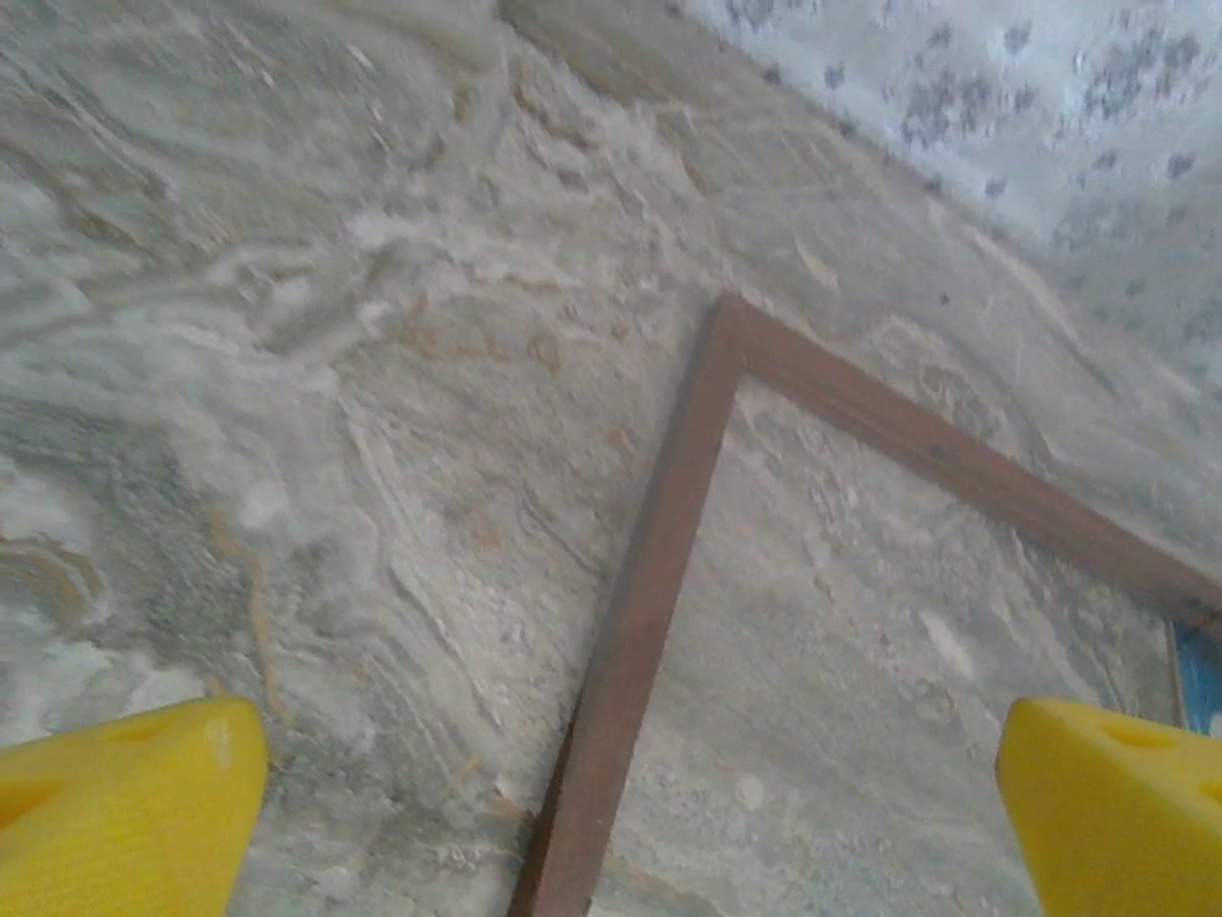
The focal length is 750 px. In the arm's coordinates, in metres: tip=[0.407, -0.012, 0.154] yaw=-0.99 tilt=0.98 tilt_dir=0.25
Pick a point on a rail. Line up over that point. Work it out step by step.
Rail: at (598, 772)
Where the gripper would land: (416, 785)
Error right in the image ≈ 0.054 m
Error up in the image ≈ 0.005 m
Image right, in the arm's axes = (cos(yaw), sin(yaw)) = (cos(-0.99), sin(-0.99)) = (0.549, -0.836)
Image up, in the arm's axes = (-sin(yaw), cos(yaw)) = (0.836, 0.549)
Move = error right · image right + error up · image up = 0.054 · (0.549, -0.836) + 0.005 · (0.836, 0.549) = (0.034, -0.042) m
New position = tip + move = (0.407, -0.012) + (0.034, -0.042) = (0.441, -0.054) m
Distance to move = √(0.034² + (-0.042)²) = 0.054 m
Lined up before the move (within 0.02 m)? 0.054 ≥ 0.02, so no
